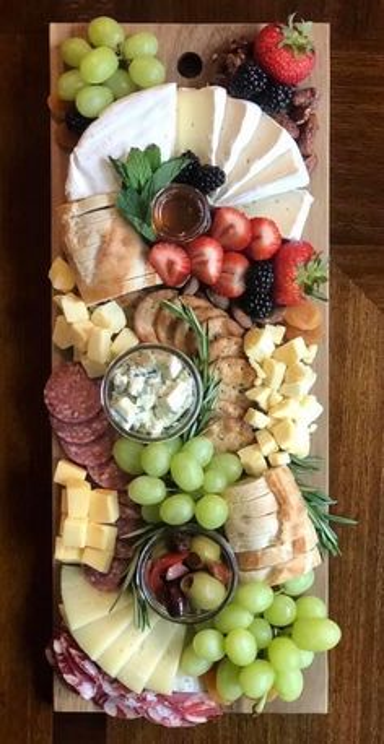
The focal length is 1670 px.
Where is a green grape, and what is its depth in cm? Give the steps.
Pixel: (316, 634)
Edges: (292, 632), (340, 635)
Size in pixels = √((340 - 292)² + (635 - 632)²) = 48 px
Physical size ≈ 2.9 cm
Depth = focal length × physical size / size in pixels = 1670 × 2.9 / 48 = 100.9 cm
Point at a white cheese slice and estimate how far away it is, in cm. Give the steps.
Pixel: (122, 137)
Edges: (65, 190), (176, 90)
Size in pixels = √((176 - 65)² + (190 - 90)²) = 149 px
Physical size ≈ 9.0 cm
Depth = focal length × physical size / size in pixels = 1670 × 9.0 / 149 = 100.9 cm
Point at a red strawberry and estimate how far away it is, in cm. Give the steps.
Pixel: (285, 51)
Edges: (279, 23), (295, 83)
Size in pixels = √((295 - 279)² + (83 - 23)²) = 62 px
Physical size ≈ 3.7 cm
Depth = focal length × physical size / size in pixels = 1670 × 3.7 / 62 = 99.7 cm
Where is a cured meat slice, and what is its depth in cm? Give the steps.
Pixel: (72, 393)
Edges: (56, 367), (87, 419)
Size in pixels = √((87 - 56)² + (419 - 367)²) = 61 px
Physical size ≈ 3.6 cm
Depth = focal length × physical size / size in pixels = 1670 × 3.6 / 61 = 98.6 cm
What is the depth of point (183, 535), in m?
0.99
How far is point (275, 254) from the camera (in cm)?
100.3
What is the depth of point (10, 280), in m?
1.07
